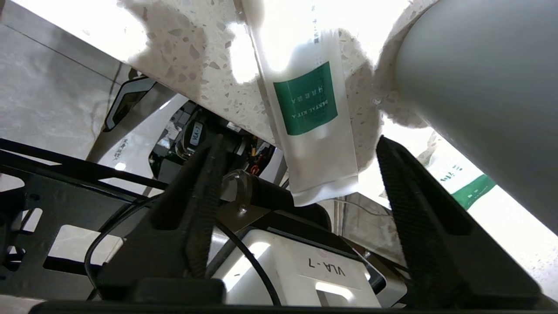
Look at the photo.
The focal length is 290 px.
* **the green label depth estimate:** 13cm
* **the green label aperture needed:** 3cm
